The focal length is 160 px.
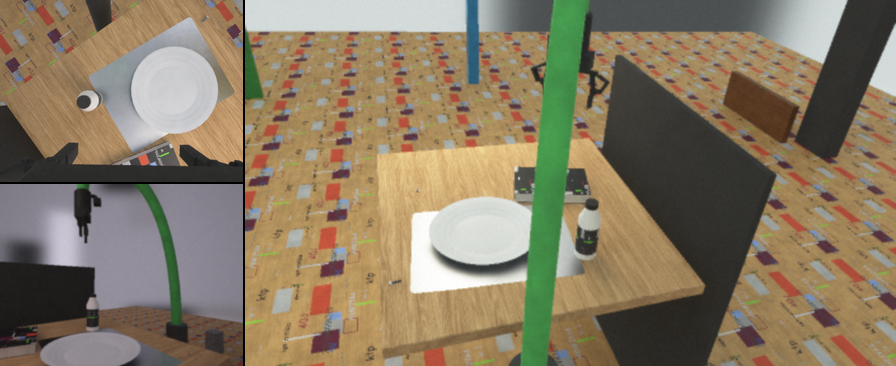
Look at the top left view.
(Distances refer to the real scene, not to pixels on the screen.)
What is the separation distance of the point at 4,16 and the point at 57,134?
1.263m

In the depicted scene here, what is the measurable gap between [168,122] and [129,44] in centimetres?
27.1

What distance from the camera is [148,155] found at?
0.464m

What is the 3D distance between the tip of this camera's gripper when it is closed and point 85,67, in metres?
0.395

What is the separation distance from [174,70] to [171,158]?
0.872 ft

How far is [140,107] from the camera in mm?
476

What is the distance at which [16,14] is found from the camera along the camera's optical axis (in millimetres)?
1233

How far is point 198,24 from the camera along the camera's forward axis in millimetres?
498

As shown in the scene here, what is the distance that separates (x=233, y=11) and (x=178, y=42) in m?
1.162

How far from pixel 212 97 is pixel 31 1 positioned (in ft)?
4.734

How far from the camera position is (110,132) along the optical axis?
49.1 centimetres

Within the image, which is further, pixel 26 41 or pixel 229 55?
pixel 26 41

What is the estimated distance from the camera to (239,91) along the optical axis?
49.9 centimetres

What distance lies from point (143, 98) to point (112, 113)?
0.106 metres

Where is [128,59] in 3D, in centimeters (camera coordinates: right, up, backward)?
(2.3, 10.1, -49.3)

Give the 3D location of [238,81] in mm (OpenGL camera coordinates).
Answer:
(372, 30, -499)

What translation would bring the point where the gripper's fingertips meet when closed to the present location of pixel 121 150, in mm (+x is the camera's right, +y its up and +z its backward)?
(-6, -135, -356)

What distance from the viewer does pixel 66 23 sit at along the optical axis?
123.9 cm

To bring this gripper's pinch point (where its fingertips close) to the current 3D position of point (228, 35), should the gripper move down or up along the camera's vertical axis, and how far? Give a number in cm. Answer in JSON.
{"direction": "up", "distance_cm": 50.1}

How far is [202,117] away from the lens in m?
0.477

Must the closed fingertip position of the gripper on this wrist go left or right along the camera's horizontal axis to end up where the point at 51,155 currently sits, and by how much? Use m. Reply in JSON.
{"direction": "left", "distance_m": 0.225}

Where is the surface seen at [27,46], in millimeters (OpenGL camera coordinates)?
(-740, 351, -1233)

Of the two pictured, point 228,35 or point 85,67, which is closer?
point 85,67

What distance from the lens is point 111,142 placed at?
0.491 meters
